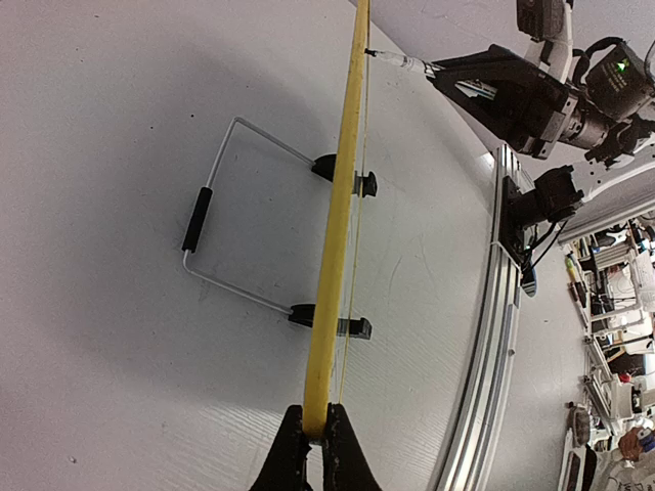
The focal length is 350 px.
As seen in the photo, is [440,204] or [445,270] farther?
[440,204]

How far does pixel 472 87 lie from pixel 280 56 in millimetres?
259

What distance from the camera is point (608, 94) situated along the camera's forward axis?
0.211 metres

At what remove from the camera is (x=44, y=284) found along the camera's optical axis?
18.5 cm

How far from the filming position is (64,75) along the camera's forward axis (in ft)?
0.762

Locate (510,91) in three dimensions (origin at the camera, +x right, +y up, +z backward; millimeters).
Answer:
(149, 115, -226)

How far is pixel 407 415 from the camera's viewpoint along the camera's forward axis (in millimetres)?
319

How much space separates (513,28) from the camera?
0.502m

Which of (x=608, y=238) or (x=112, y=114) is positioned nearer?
(x=112, y=114)

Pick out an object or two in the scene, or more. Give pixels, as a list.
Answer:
- wire stand [198, 220]

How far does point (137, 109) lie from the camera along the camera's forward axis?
26.6cm

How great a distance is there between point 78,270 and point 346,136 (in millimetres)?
206

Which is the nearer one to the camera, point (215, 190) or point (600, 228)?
point (215, 190)

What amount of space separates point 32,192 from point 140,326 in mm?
131

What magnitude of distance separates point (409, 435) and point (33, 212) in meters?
0.391

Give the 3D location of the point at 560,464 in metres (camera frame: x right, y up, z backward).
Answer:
(0.480, -0.448, -0.475)

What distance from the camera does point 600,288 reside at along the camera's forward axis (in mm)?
2231

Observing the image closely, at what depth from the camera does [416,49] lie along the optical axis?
62.4 centimetres
